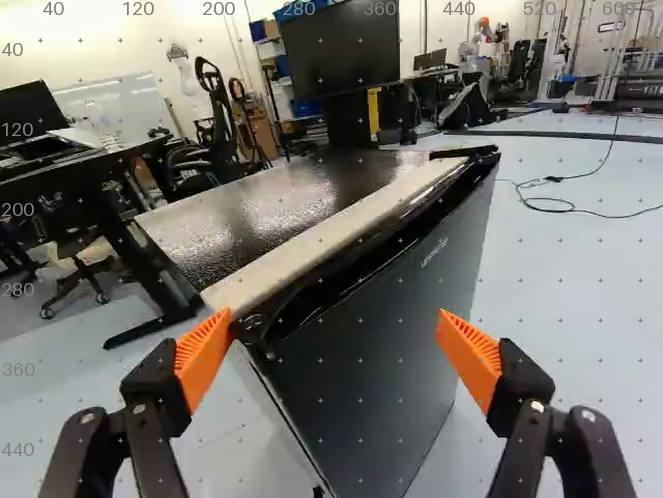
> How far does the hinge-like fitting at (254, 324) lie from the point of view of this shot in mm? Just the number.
170
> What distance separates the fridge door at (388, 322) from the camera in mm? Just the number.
274
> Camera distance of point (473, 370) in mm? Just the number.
134
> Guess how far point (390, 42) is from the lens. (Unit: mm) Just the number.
3216
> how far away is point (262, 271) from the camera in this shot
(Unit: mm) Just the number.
212
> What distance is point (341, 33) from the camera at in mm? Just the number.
3190
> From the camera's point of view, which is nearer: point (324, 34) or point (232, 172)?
point (232, 172)
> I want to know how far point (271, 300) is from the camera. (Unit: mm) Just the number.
188
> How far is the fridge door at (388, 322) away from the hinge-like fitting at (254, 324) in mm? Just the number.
155
